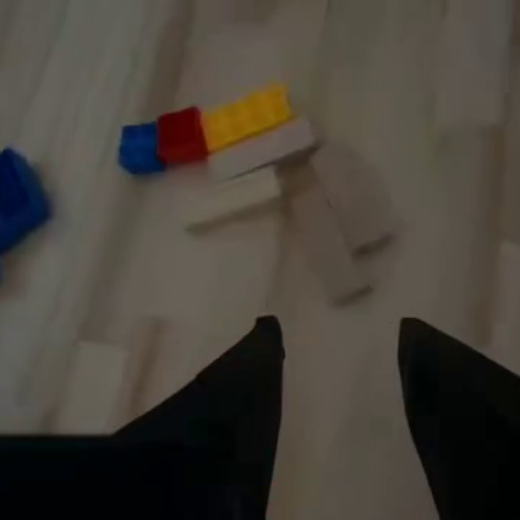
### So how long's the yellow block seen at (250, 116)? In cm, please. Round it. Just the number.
6

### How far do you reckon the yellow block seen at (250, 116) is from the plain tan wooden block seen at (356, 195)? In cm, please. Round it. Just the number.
10

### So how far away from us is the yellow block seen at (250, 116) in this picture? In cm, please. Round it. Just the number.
33

